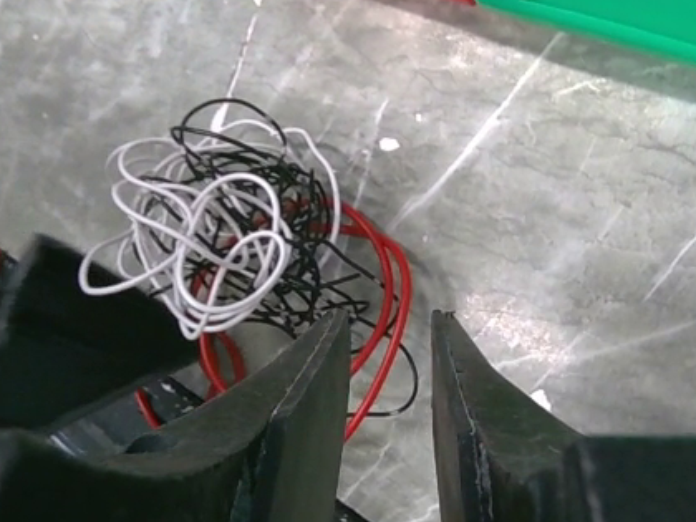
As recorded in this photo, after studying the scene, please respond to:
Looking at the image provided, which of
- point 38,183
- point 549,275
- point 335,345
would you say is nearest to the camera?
point 335,345

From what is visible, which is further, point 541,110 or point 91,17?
point 91,17

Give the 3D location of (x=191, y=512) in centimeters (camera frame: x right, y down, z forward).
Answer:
(-1.2, 1.9, 5.2)

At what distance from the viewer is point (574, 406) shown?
0.203m

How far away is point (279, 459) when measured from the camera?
0.081 metres

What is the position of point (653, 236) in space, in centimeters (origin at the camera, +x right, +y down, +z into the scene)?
(9.3, -0.8, 19.0)

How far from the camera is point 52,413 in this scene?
216 mm

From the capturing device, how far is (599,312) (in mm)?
199

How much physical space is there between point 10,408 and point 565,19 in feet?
0.653

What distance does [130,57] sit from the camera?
12.69 inches

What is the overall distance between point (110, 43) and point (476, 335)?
0.235m

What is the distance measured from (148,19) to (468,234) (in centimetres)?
19.5

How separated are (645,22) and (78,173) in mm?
283

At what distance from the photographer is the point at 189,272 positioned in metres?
0.229

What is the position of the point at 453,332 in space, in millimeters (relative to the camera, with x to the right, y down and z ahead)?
(21, 14, 125)

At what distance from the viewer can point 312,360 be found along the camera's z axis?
4.37 inches

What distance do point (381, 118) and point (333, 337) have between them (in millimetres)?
135

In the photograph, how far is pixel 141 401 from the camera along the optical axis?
1.029 feet

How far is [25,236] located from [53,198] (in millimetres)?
32

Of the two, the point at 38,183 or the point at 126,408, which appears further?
the point at 38,183

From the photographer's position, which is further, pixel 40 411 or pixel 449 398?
pixel 40 411

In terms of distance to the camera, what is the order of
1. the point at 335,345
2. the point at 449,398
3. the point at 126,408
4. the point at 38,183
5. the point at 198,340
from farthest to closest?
1. the point at 38,183
2. the point at 126,408
3. the point at 198,340
4. the point at 335,345
5. the point at 449,398

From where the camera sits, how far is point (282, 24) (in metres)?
0.270
